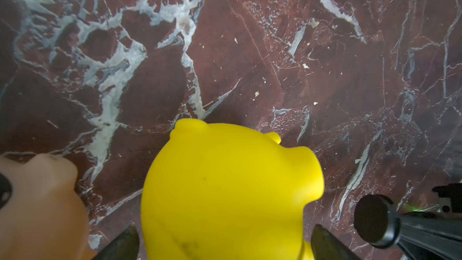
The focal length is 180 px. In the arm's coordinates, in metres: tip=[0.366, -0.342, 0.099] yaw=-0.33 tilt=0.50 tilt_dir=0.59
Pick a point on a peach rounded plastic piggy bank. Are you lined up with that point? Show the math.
Peach rounded plastic piggy bank: at (32, 248)
Spot straight below the gripper: (198, 182)
Offset right in the image ≈ -0.087 m
Offset up in the image ≈ 0.004 m
Image right, in the arm's axes = (cos(yaw), sin(yaw)) = (cos(-0.33), sin(-0.33)) = (0.946, -0.324)
Image up, in the arm's axes = (-sin(yaw), cos(yaw)) = (0.324, 0.946)
Move = offset right × image right + offset up × image up = -0.087 × (0.946, -0.324) + 0.004 × (0.324, 0.946) = (-0.081, 0.032) m
Goal = tip + move = (0.366, -0.342) + (-0.081, 0.032) = (0.285, -0.310) m
Length of the move = √((-0.081)² + 0.032²) = 0.087 m
Lined up (within 0.02 m)? 0.087 ≥ 0.02, so no
